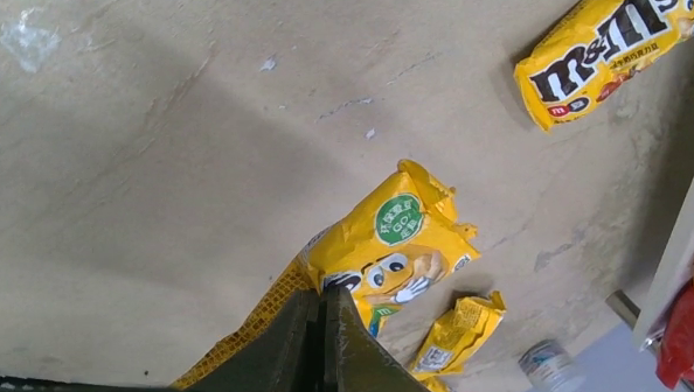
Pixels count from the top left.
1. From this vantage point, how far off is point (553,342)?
0.621 metres.
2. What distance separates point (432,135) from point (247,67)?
0.117 metres.
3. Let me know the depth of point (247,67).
0.208 metres.
